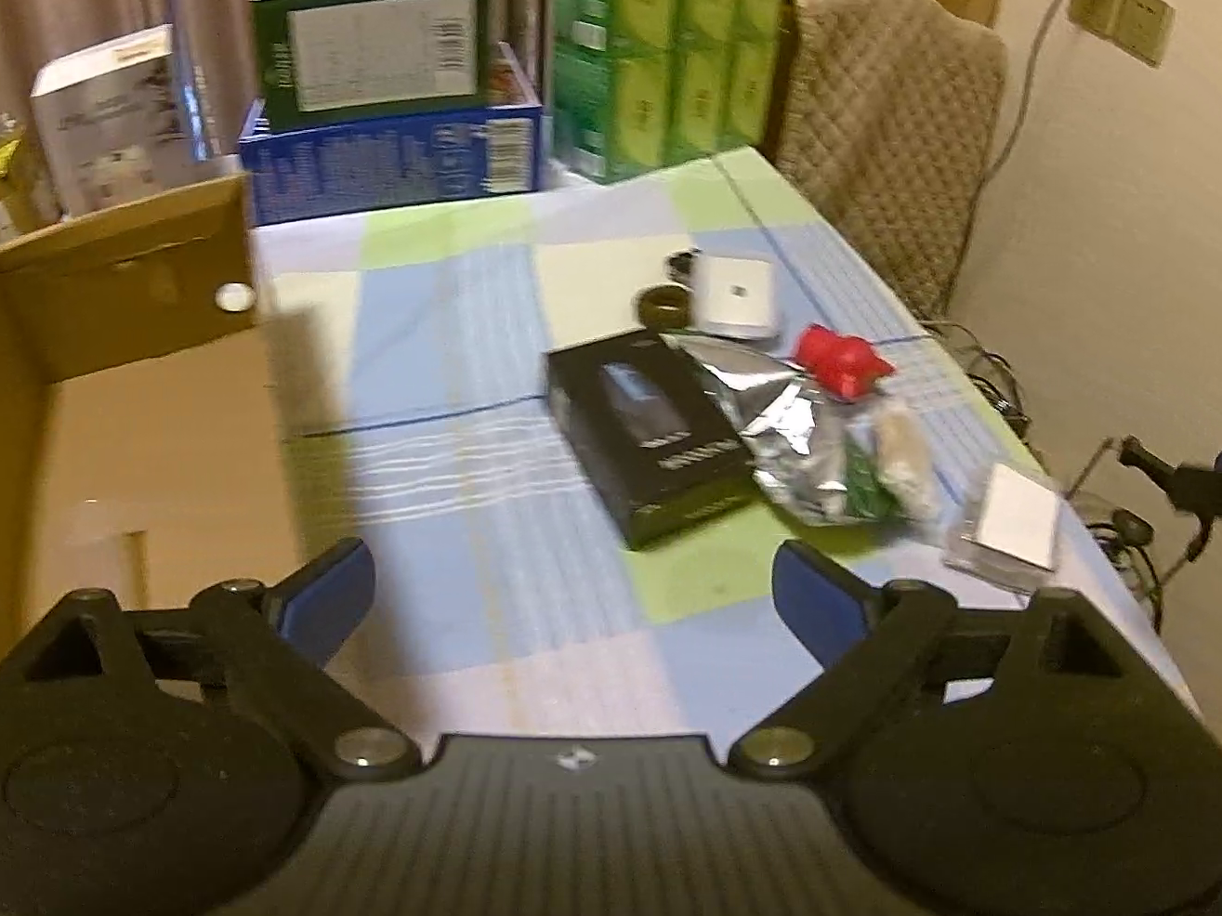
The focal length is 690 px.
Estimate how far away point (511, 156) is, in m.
0.62
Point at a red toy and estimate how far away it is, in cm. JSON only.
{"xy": [841, 359], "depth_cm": 44.4}
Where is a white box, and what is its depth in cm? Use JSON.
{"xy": [107, 118], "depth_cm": 47.8}
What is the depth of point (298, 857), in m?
0.04
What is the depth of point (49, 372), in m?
0.42
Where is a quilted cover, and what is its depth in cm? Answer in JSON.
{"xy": [883, 137], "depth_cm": 85.3}
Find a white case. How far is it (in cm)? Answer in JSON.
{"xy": [739, 294], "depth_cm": 49.0}
